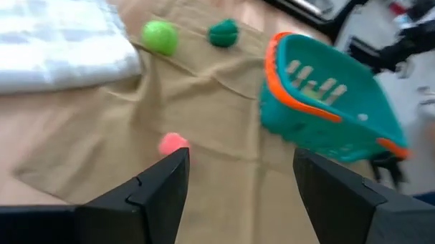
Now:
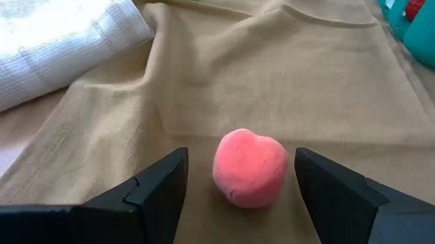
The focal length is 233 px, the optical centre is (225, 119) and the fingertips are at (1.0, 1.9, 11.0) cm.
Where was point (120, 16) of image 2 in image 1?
[130, 62]
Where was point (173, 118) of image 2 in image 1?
[145, 119]
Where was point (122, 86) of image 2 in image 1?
[125, 97]
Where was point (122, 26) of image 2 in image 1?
[130, 67]
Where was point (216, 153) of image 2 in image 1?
[161, 141]
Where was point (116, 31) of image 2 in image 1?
[126, 68]
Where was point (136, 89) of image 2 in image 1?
[132, 101]
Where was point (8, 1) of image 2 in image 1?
[68, 29]
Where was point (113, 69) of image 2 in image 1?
[120, 86]
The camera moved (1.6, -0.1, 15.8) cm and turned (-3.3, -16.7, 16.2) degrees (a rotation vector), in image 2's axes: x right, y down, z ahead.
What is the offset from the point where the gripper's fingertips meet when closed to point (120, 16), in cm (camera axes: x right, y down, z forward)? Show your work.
Same point in image 1: (130, 62)
Lens distortion: small
Corrected for the turn = (130, 62) rotated by (3.3, 16.7, -16.2) degrees = (188, 71)
Parallax in x = 188 - 120 = 68 px
Pixels from centre = 188 - 225 = -37 px
Depth = (focal length × move right - pixels from centre × move ahead) / parallax = (233 × 1.6 - (-37) × 15.8) / 68 = (372.8 - (-584.6)) / 68 = 957.4 / 68 = 14.1 cm
Right of the camera = (x - centre x) × depth / focal length = (120 - 225) × 14.1 / 233 = -6.4 cm
Down from the camera = (y - centre y) × depth / focal length = (16 - 119) × 14.1 / 233 = -6.2 cm
Offset = (right, down, depth) - fingertips = (-6.4, -6.2, 14.1) - (1.0, 1.9, 11.0) = (-7.4, -8.1, 3.1) cm
Between the fingers? no
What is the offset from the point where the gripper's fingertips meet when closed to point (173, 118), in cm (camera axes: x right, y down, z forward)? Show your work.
Same point in image 1: (145, 119)
Lens distortion: small
Corrected for the turn = (145, 119) rotated by (3.3, 16.7, -16.2) degrees = (216, 118)
Parallax in x = 216 - 173 = 43 px
Pixels from centre = 216 - 225 = -9 px
Depth = (focal length × move right - pixels from centre × move ahead) / parallax = (233 × 1.6 - (-9) × 15.8) / 43 = (372.8 - (-142.2)) / 43 = 515 / 43 = 12.0 cm
Right of the camera = (x - centre x) × depth / focal length = (173 - 225) × 12.0 / 233 = -2.7 cm
Down from the camera = (y - centre y) × depth / focal length = (118 - 119) × 12.0 / 233 = -0.1 cm
Offset = (right, down, depth) - fingertips = (-2.7, -0.1, 12.0) - (1.0, 1.9, 11.0) = (-3.7, -2.0, 1.0) cm
Between the fingers? no
